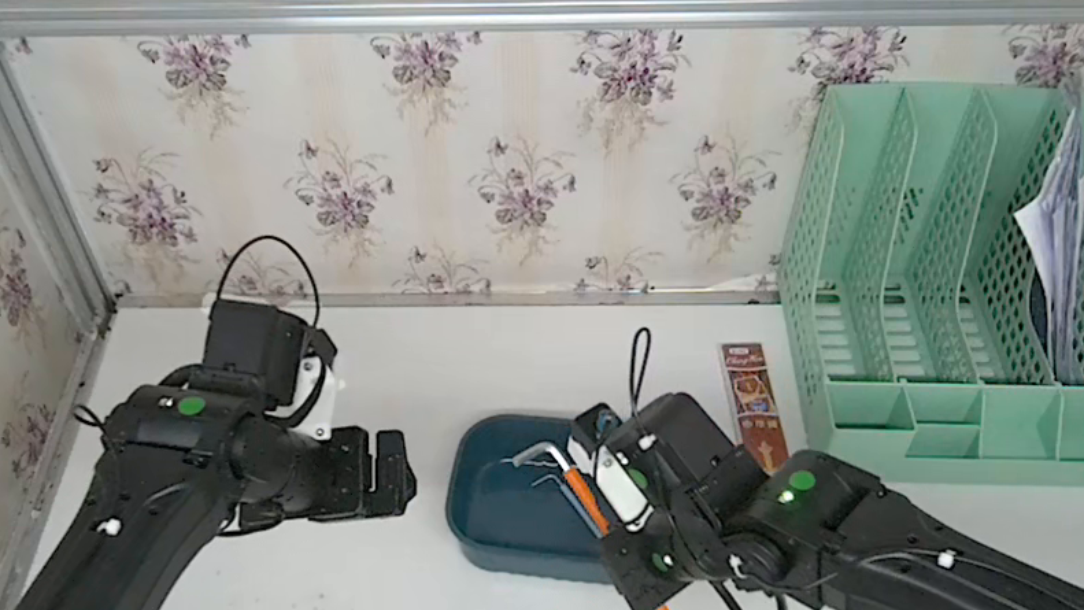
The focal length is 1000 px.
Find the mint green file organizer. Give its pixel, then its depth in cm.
(970, 270), 124.8 cm
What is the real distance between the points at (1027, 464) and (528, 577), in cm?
52.9
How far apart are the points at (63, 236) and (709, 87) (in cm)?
75.2
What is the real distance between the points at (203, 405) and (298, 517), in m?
0.175
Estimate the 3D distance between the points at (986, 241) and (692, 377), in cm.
40.4
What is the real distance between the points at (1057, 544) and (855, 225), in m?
0.424
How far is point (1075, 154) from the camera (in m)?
0.965
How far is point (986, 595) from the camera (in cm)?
50.4
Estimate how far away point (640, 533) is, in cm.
72.1
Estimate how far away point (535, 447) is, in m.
0.837
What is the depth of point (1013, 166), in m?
1.133
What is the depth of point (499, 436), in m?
1.032
